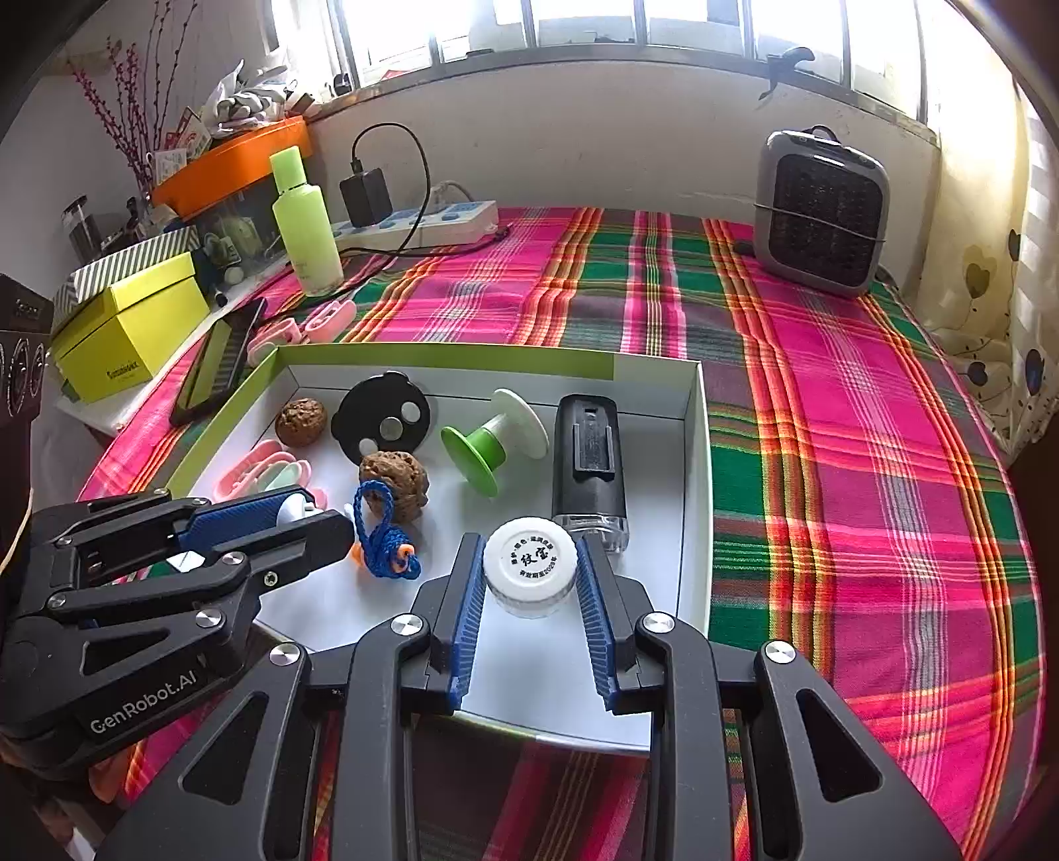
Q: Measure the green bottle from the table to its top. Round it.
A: Around 0.14 m.
